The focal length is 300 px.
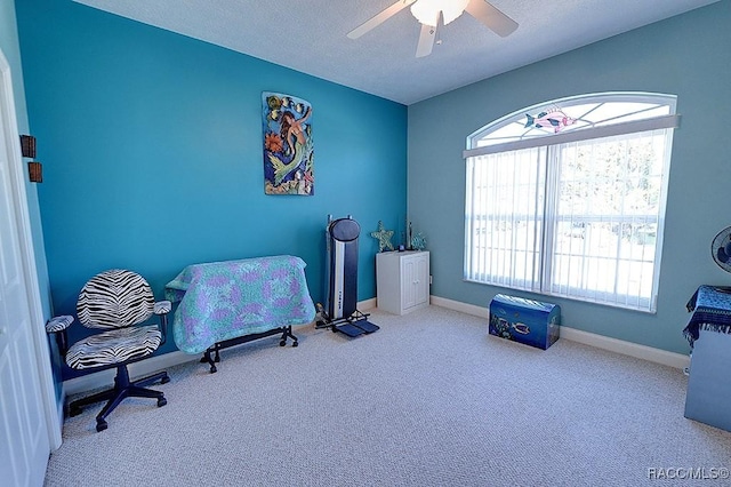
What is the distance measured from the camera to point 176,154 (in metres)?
2.60

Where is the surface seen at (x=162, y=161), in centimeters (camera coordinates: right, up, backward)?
(-171, 69, -254)

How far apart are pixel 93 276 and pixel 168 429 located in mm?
1316

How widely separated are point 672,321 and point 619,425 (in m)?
1.27

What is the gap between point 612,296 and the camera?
2.82m

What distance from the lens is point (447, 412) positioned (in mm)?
2002

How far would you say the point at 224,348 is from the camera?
9.04 ft

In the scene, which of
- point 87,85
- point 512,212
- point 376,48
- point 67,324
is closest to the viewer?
point 67,324

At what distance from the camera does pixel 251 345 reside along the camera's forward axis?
3.04 m

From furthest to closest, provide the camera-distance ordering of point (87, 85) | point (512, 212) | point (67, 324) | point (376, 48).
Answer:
point (512, 212)
point (376, 48)
point (87, 85)
point (67, 324)

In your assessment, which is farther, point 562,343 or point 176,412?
point 562,343

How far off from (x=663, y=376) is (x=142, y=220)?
170 inches

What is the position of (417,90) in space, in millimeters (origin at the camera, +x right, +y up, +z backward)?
(662, 1942, -3848)

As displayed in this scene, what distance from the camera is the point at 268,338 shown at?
319 cm

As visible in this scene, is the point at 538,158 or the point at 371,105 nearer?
the point at 538,158

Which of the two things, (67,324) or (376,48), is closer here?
(67,324)

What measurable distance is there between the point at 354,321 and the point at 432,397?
1.56 m

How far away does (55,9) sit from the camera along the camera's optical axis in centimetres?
208

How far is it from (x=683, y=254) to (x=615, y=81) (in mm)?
1566

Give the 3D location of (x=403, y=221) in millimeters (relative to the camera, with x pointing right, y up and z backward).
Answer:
(575, 335, -4539)

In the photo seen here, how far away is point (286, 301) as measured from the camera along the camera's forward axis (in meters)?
2.91

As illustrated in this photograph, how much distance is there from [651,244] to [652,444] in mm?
1655

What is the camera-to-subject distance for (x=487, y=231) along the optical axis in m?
3.71
